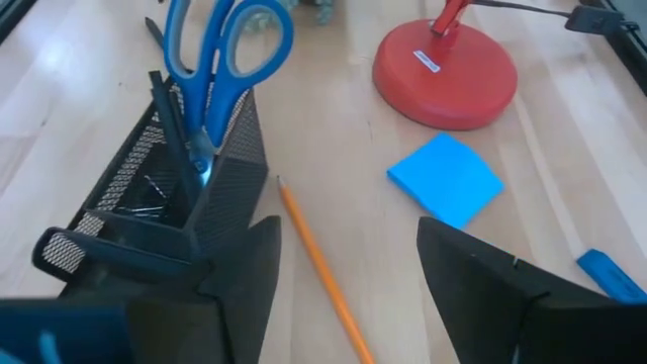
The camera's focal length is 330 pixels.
**Reading the image from its right edge, does the orange pencil located at <318, 264> come later than the black pen located at <173, 120>?**
no

**If a pointer landed on the black pen located at <173, 120> when it was meant for the blue eraser located at <612, 273>, which direction would correct it, right or left?**
right

**If you were moving the blue eraser located at <612, 273> instead, would you move it right or left, as the camera sees it, to put it dead centre?**
left

